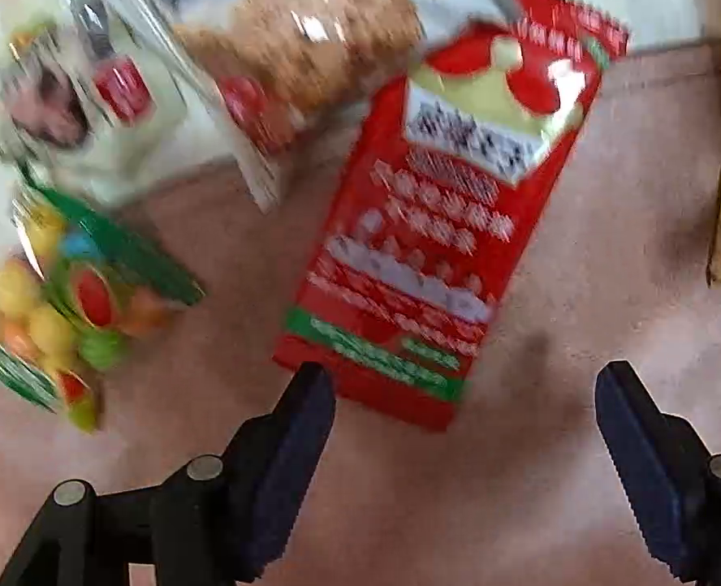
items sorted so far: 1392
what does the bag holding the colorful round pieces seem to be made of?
clear and green plastic
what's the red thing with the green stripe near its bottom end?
a red packet with printed text
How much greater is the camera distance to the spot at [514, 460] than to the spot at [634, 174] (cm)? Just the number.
2.9
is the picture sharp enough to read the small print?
no, it's blurry and the small print can't be made out.
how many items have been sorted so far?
1392 items
